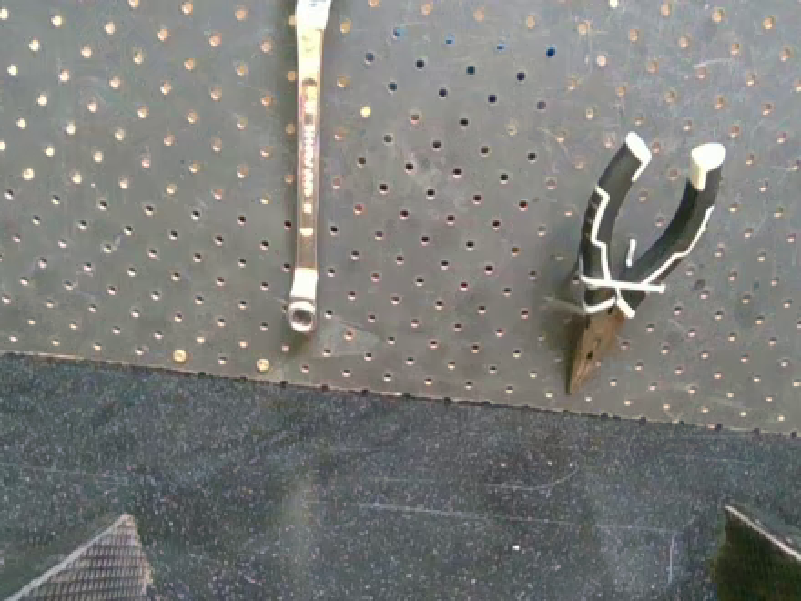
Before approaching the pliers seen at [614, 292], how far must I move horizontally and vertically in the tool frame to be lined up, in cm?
Right: 9.3 centimetres / down: 4.9 centimetres

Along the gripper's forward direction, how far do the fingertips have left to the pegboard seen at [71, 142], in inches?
Roughly 9.6 inches

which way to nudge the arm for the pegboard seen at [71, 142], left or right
Left

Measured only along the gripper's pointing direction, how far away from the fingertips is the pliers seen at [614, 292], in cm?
Roughly 22.8 centimetres

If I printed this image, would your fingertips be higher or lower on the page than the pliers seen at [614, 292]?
Lower

